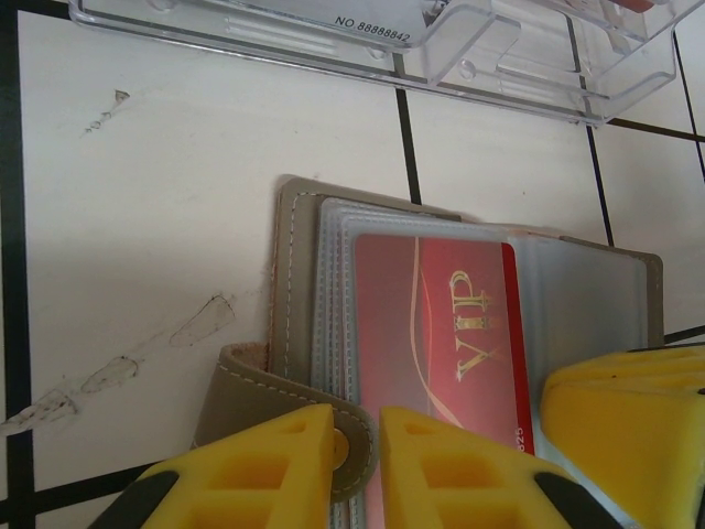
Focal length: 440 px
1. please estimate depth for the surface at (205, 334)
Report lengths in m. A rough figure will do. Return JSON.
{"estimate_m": 0.10}
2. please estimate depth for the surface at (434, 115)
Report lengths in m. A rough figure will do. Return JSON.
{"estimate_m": 0.14}
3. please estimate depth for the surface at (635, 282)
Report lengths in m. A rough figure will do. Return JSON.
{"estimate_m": 0.16}
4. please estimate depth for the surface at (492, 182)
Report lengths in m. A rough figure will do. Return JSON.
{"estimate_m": 0.15}
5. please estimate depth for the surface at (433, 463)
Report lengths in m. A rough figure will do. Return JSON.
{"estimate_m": 0.07}
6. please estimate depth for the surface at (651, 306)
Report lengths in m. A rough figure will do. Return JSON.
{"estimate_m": 0.17}
